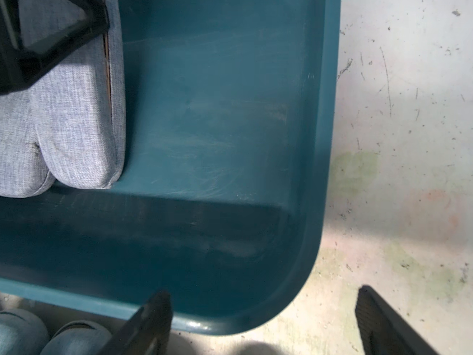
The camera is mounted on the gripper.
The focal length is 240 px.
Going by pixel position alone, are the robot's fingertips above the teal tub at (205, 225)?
no
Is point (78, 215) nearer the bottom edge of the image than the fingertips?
no
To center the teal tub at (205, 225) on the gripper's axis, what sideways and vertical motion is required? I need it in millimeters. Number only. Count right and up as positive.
(-40, -41)
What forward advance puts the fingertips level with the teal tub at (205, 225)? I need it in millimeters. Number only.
83
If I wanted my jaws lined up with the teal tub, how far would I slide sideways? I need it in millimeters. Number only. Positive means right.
-40
